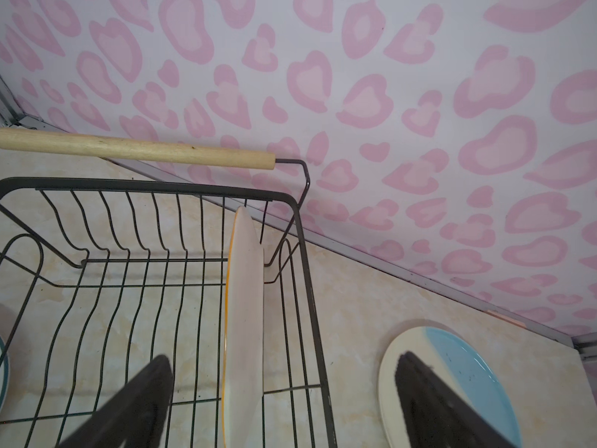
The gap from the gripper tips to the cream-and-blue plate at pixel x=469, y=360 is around 445 millimeters.
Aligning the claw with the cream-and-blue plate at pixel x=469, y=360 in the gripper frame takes 297 millimeters right and 266 millimeters down.
